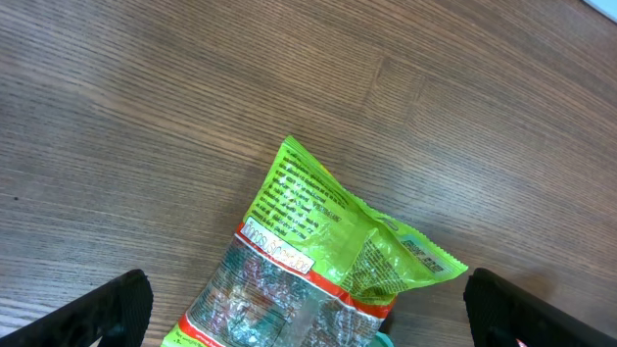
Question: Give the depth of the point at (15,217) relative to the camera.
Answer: 7.1 inches.

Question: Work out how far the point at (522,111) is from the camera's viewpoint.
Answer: 10.2 inches.

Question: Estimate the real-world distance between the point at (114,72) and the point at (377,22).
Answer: 6.6 inches.

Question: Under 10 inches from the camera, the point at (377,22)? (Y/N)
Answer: Y.

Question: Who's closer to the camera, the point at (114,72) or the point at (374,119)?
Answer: The point at (114,72).

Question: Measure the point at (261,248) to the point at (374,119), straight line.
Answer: 4.6 inches.

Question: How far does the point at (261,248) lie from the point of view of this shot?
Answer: 7.6 inches.

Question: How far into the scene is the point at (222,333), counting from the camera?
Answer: 7.8 inches.

